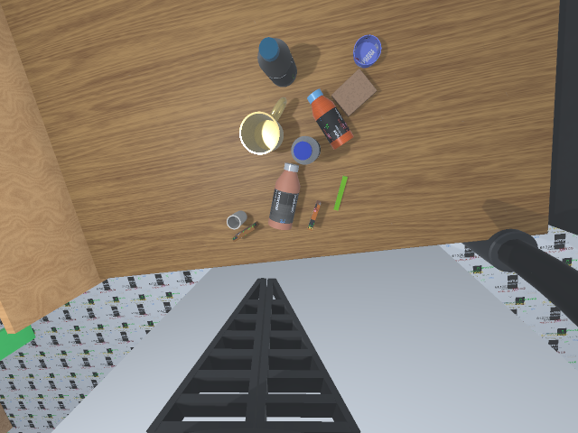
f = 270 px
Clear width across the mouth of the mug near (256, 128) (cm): 7.1
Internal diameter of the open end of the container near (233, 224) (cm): 2.8
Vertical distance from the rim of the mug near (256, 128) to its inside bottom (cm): 7.4
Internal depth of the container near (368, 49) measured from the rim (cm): 2.6
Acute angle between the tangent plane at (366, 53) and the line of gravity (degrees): 90
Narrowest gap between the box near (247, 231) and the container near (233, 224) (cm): 1.3
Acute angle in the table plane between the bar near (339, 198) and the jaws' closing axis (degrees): 78
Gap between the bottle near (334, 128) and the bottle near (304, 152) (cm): 1.8
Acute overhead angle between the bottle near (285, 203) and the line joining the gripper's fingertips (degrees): 79
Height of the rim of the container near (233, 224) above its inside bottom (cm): 4.4
